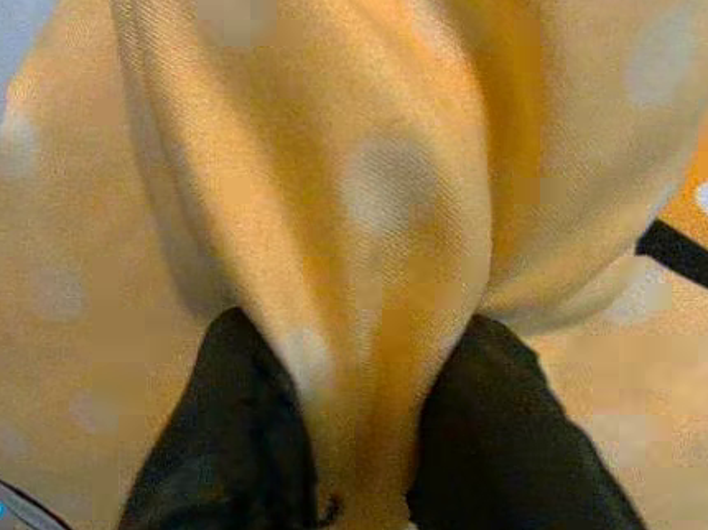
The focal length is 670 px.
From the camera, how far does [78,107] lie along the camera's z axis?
0.342 ft

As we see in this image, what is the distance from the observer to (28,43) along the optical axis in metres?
0.114

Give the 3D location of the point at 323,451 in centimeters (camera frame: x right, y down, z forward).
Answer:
(-0.4, 2.3, 8.2)

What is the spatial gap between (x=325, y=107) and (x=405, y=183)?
0.45 inches

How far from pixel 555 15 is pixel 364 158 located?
2.3 cm

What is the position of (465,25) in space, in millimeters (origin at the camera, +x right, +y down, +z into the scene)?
(12, -25, 71)

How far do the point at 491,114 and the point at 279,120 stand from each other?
0.91 inches

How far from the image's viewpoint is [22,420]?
0.135 metres

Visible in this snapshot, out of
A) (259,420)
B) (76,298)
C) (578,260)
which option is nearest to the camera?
(259,420)

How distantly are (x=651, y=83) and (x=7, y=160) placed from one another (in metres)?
0.099

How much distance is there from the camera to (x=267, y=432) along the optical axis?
0.214 feet

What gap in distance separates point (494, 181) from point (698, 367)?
0.179ft

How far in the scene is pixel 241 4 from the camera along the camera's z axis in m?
0.070

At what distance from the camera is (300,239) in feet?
0.244

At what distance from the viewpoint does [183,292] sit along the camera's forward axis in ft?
0.353

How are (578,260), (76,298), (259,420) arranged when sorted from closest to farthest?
(259,420), (578,260), (76,298)

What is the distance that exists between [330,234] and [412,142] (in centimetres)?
1.3

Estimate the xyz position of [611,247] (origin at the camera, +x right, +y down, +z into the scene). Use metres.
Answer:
(0.036, -0.002, 0.097)

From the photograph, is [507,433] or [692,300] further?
[692,300]

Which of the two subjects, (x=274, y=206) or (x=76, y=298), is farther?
(x=76, y=298)

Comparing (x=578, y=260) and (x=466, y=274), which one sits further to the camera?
(x=578, y=260)

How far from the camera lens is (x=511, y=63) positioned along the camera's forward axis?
0.235ft

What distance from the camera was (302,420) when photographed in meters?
0.072
